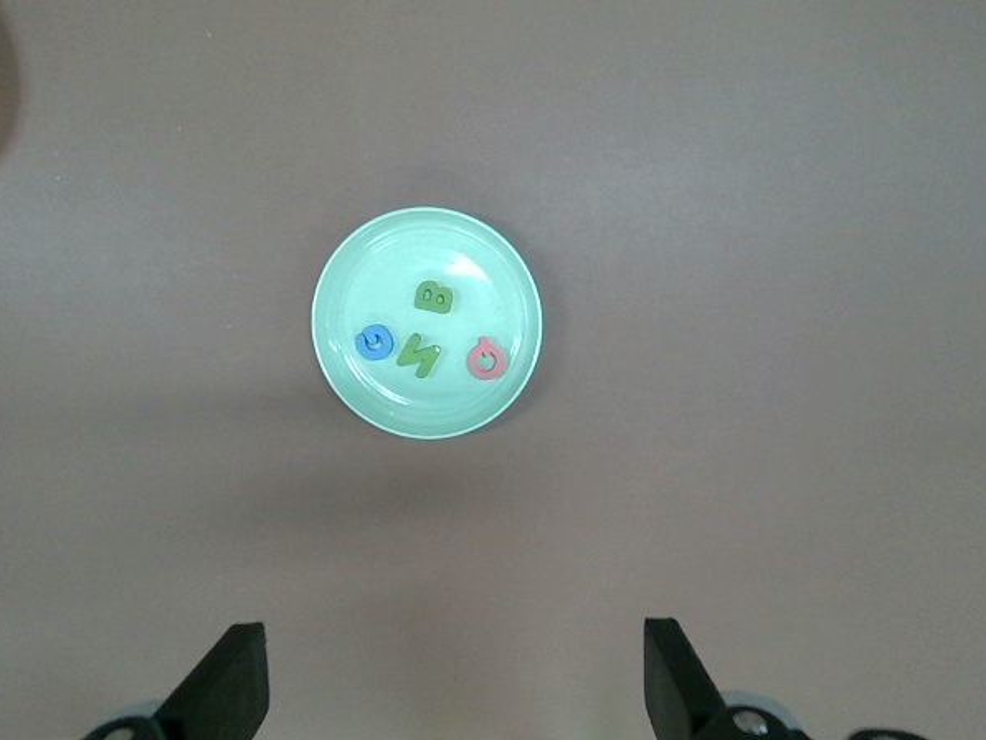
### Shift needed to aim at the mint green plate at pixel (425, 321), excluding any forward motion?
1.9 in left; 3.2 in up

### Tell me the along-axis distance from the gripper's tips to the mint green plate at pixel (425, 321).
16.5 in

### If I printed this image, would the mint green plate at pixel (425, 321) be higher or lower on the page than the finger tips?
higher

